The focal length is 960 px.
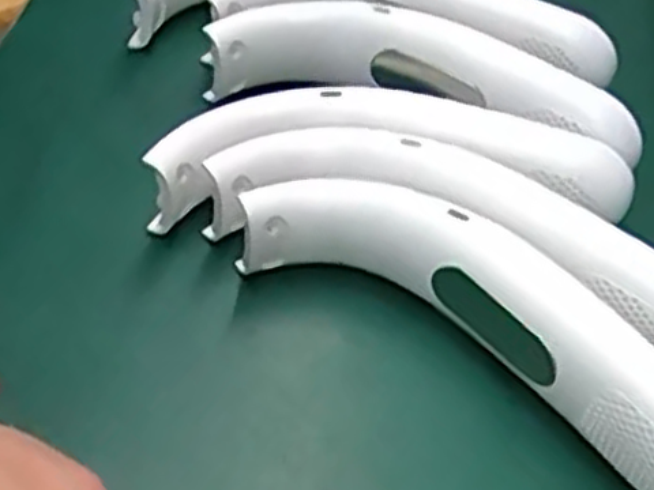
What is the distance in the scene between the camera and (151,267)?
40.1 centimetres

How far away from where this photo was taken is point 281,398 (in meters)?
0.367

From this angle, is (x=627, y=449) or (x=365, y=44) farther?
(x=365, y=44)

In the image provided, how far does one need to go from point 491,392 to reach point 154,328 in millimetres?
133

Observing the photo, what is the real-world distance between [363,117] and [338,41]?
69 mm

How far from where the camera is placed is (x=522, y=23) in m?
0.457

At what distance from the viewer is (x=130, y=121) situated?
17.94 inches

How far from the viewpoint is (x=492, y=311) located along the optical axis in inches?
14.09

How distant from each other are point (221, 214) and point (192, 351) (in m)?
0.057

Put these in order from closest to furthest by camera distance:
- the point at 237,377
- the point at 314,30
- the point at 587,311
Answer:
the point at 587,311, the point at 237,377, the point at 314,30

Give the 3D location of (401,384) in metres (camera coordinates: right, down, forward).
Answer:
(0.029, 0.053, 0.373)

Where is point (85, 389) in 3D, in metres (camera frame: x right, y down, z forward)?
(-0.092, 0.055, 0.372)

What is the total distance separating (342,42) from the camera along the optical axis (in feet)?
1.485

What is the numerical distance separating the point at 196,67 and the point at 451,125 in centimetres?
14.8

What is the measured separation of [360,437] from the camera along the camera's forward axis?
1.179ft

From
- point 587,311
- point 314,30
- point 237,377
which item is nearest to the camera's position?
point 587,311

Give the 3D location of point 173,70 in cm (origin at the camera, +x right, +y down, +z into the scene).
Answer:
(-7.6, -8.7, 47.7)

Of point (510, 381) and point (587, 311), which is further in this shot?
point (510, 381)

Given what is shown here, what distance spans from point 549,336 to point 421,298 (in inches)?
2.57

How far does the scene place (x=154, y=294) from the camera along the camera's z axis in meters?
0.393

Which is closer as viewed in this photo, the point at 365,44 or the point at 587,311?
the point at 587,311

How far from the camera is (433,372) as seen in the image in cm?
37.8
